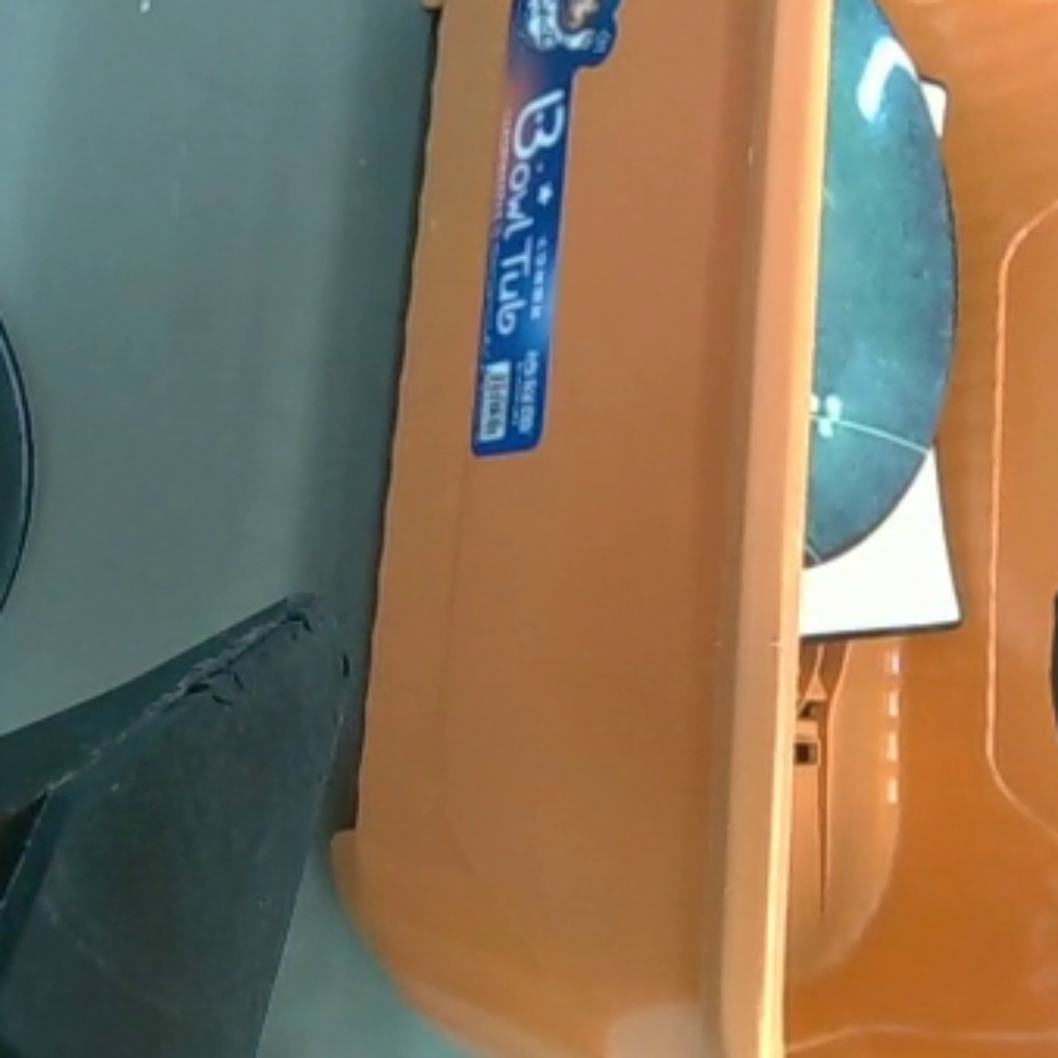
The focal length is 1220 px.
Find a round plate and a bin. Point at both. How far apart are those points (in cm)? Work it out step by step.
Round plate: pixel (887, 316), depth ~ 43.5 cm
Bin: pixel (825, 981), depth ~ 41.8 cm
Difference in the image plane ~ 23.2 cm
Depth difference = 43.5 - 41.8 = 1.7 cm
Distance = sqrt(difference in the image plane**2 + depth difference**2) = sqrt(23.2**2 + 1.7**2) = 23.3 cm
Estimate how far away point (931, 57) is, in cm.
47.0
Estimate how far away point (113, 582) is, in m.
0.283
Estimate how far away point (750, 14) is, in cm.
22.9
